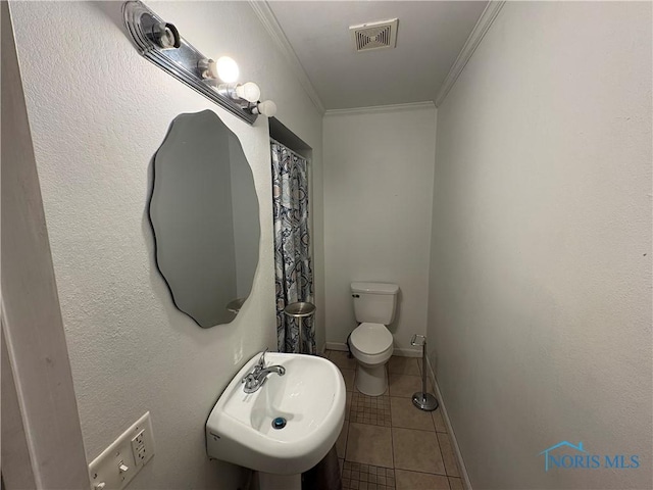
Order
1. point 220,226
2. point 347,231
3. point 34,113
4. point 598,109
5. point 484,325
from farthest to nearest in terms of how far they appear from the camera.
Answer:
point 347,231
point 484,325
point 220,226
point 598,109
point 34,113

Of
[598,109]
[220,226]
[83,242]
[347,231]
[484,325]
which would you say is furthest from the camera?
[347,231]

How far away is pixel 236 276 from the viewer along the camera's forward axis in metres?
1.12

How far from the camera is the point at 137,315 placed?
0.66m

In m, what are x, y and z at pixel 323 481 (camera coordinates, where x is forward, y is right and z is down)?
(1.36, -0.01, 1.19)

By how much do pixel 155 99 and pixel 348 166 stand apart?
1.96m

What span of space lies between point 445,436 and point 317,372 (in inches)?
47.5

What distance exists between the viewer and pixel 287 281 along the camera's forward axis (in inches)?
67.6

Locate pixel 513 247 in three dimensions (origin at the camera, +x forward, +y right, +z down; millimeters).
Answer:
(1011, 702, 10)

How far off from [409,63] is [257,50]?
3.26 ft

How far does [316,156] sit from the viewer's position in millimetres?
2342

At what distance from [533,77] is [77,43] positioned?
1.24 metres

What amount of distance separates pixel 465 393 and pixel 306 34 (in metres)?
2.10

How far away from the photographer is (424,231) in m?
2.48

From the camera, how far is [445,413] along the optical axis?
1.88 metres

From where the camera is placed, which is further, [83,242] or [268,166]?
[268,166]

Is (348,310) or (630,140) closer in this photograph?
(630,140)

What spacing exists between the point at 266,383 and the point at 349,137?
2.12 meters

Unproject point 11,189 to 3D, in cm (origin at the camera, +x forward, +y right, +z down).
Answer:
(32, -37, -7)

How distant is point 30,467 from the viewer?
1.09 ft

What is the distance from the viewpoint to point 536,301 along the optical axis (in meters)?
0.86

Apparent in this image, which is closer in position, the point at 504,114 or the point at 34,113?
the point at 34,113

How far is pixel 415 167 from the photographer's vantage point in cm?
241
